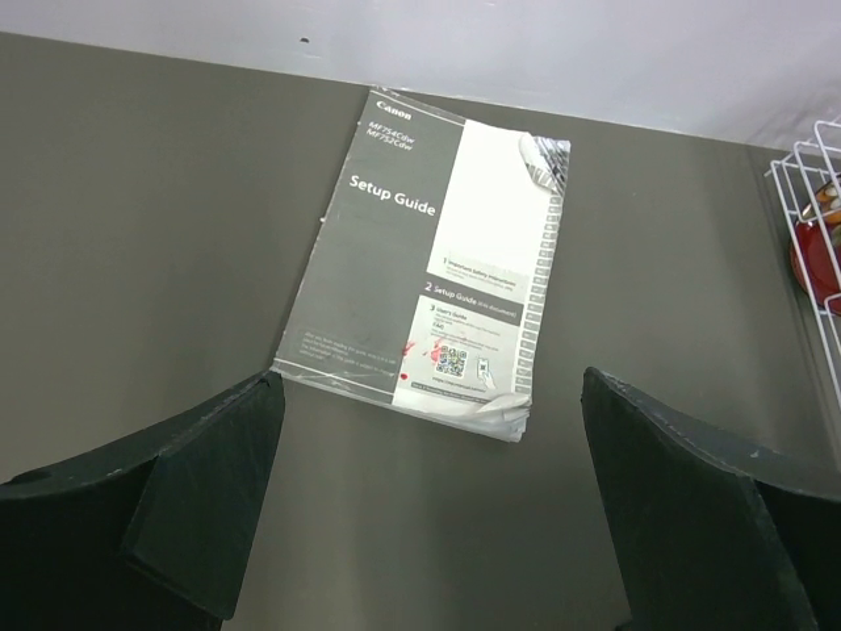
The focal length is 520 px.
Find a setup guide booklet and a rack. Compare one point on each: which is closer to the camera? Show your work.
Setup guide booklet: pixel (415, 318), depth ≈ 38.0 cm
Rack: pixel (795, 167), depth ≈ 57.7 cm
Depths: 38.0 < 57.7
Answer: setup guide booklet
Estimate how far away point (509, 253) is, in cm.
41.4
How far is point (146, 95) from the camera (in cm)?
37.8
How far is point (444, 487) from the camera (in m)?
0.359
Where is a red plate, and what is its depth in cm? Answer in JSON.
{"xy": [812, 246], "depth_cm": 50.9}
